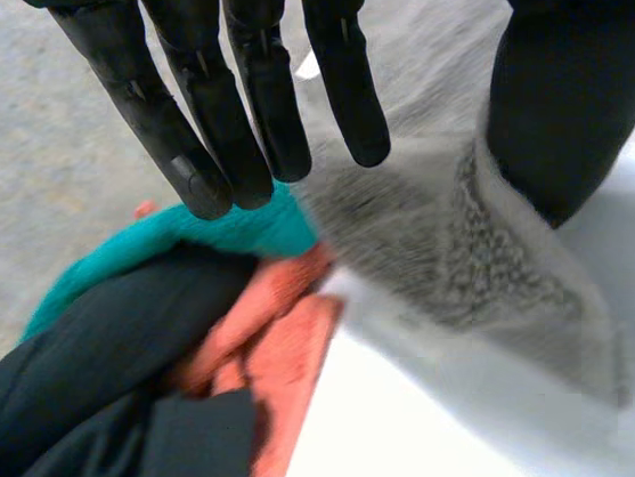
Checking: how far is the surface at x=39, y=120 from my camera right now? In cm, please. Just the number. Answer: 53.3
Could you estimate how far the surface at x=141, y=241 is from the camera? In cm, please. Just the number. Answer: 20.9
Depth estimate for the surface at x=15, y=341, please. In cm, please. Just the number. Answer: 58.5
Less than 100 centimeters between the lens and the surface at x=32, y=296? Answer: Yep.
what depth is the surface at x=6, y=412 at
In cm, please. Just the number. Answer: 16.4
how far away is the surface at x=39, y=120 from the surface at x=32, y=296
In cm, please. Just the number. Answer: 22.2
